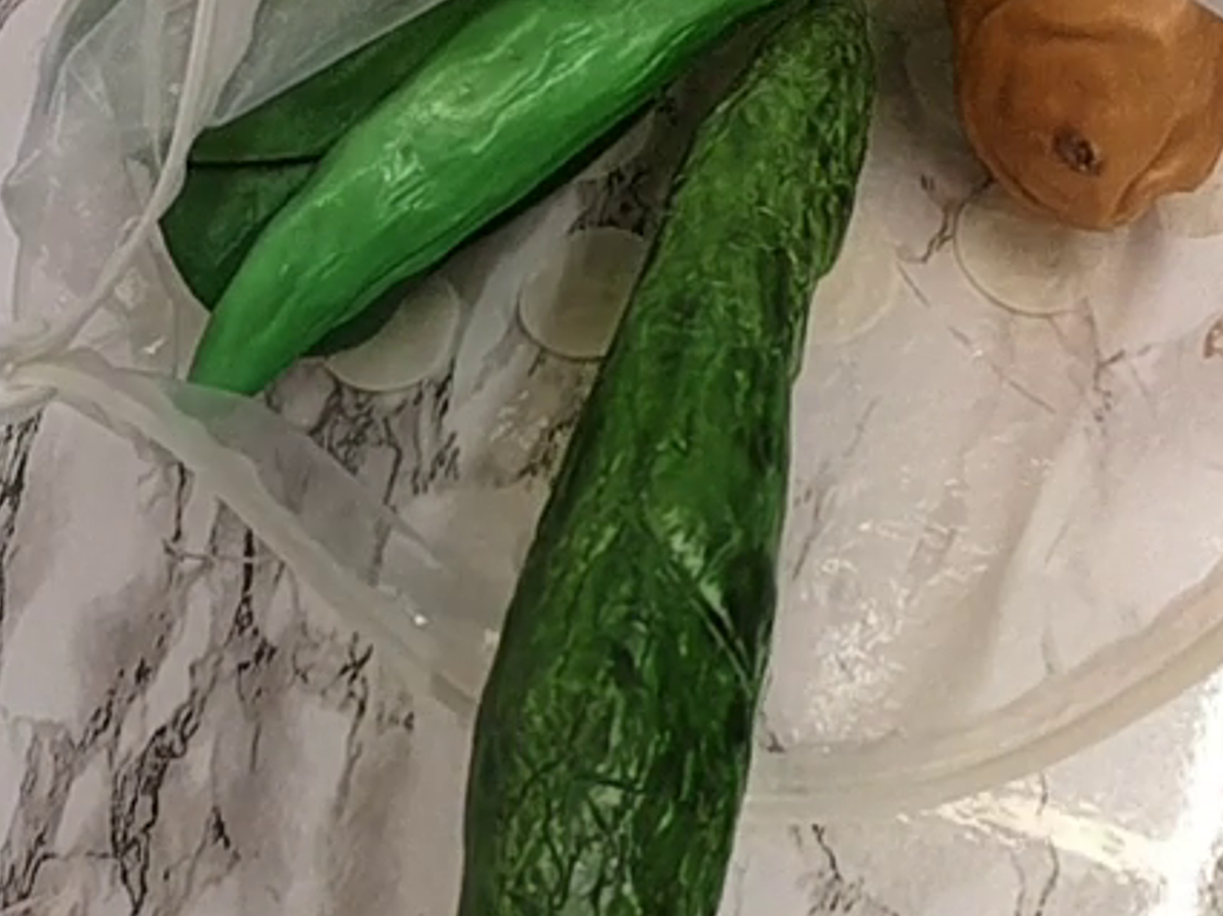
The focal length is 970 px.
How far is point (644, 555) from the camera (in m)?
0.089
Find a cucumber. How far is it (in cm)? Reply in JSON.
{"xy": [627, 679], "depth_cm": 8.6}
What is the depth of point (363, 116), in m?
0.141
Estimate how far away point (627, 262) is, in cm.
17.8
